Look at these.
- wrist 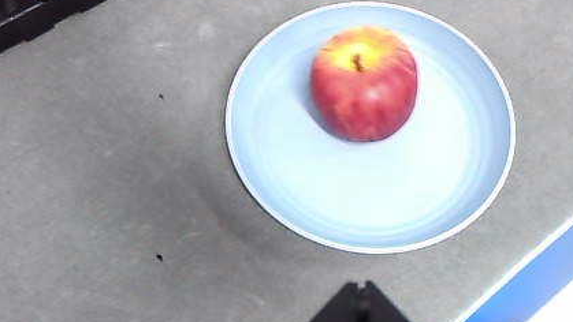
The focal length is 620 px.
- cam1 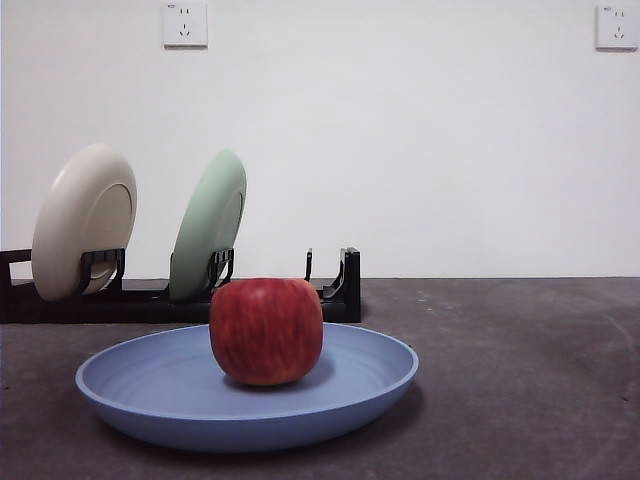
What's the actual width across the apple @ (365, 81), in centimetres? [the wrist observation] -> 7.3 cm
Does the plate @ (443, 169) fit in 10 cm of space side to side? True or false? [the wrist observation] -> false
